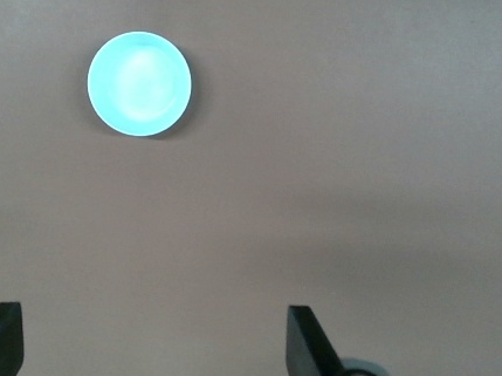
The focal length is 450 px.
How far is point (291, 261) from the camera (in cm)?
60.0
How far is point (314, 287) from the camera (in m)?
0.606
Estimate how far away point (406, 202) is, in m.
0.584
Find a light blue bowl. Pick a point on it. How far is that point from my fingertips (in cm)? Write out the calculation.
Where the fingertips would meet: pixel (159, 315), depth: about 16.4 cm
Light blue bowl: pixel (137, 77), depth: about 55.9 cm
Ahead = object depth - fingertip depth = 55.9 - 16.4 = 39.5 cm
Right of the fingertips: about -5.3 cm
Down from the fingertips: about -14.9 cm
Total distance = sqrt(ahead^2 + right^2 + down^2) = sqrt(39.5^2 + (-5.3)^2 + (-14.9)^2) = 42.5 cm
